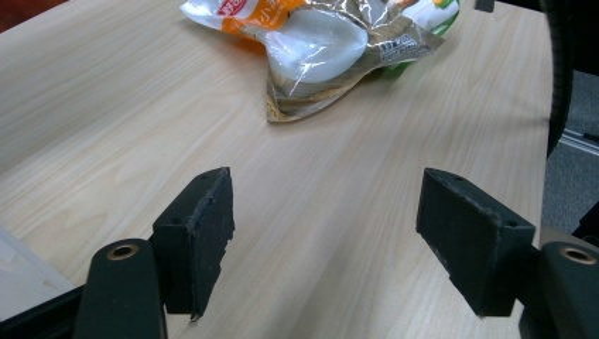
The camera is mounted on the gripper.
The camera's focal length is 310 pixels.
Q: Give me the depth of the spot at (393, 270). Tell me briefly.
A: The distance between the lens and the spot at (393, 270) is 17.2 cm.
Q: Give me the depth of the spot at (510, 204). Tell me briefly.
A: The distance between the lens and the spot at (510, 204) is 20.1 cm.
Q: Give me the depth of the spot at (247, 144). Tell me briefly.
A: The distance between the lens and the spot at (247, 144) is 22.3 cm.
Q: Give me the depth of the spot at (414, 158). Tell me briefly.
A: The distance between the lens and the spot at (414, 158) is 22.1 cm.
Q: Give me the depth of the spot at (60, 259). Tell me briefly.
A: The distance between the lens and the spot at (60, 259) is 16.8 cm.
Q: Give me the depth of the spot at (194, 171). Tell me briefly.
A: The distance between the lens and the spot at (194, 171) is 20.7 cm.
